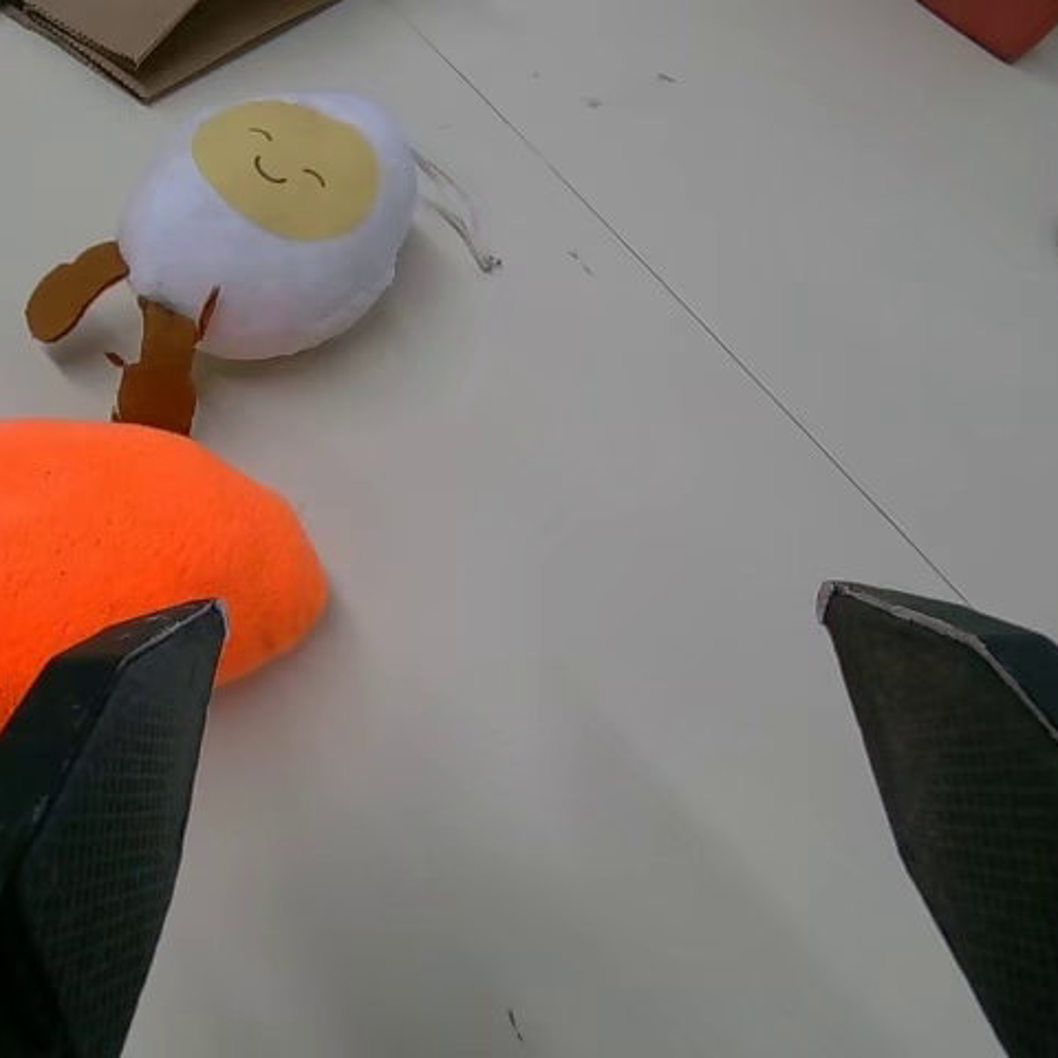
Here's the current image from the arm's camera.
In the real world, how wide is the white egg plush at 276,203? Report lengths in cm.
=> 7
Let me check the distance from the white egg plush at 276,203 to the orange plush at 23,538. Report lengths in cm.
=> 11
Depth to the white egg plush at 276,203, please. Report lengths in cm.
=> 22
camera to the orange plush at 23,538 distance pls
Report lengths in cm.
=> 16
